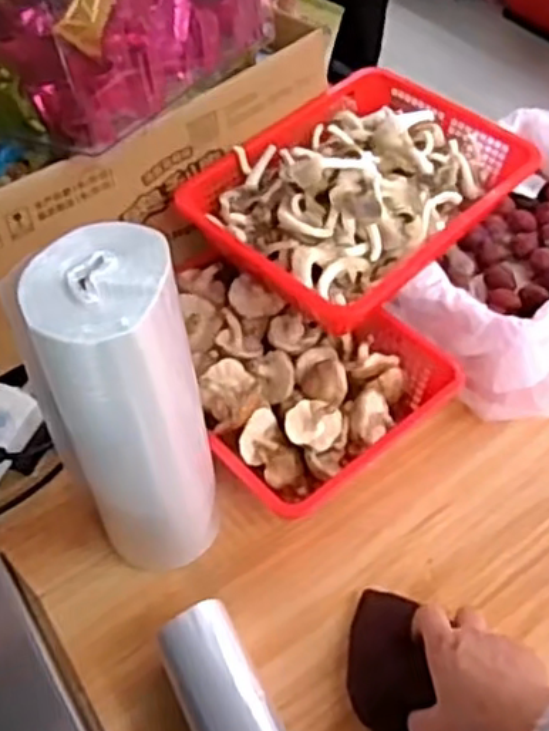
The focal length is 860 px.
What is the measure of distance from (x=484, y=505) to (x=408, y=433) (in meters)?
0.094

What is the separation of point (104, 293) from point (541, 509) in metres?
0.436

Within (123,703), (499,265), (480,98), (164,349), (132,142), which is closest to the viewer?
(164,349)

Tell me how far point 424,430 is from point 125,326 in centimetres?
37.9

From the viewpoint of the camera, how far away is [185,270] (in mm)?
859

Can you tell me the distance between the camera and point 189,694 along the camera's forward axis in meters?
0.637

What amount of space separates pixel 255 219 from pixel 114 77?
18.3 cm

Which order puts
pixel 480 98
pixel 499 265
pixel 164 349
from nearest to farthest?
pixel 164 349 → pixel 499 265 → pixel 480 98

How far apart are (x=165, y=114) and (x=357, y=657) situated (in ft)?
1.575

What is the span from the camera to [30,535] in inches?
29.65

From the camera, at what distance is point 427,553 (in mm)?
735

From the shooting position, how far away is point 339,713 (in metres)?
0.658

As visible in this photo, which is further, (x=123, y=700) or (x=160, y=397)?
(x=123, y=700)

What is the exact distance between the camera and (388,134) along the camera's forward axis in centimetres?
84.4

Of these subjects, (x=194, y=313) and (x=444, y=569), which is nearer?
(x=444, y=569)

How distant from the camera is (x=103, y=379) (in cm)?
57.3

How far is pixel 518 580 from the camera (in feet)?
2.361

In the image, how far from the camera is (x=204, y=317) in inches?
31.96

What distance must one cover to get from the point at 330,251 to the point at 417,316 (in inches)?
4.75

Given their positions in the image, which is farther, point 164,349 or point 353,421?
point 353,421

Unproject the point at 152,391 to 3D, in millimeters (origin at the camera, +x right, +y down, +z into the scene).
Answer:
(-83, 18, 589)

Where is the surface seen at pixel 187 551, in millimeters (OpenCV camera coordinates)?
(-72, 153, 724)

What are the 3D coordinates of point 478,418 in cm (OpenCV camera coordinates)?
(19.1, 4.9, 81.4)
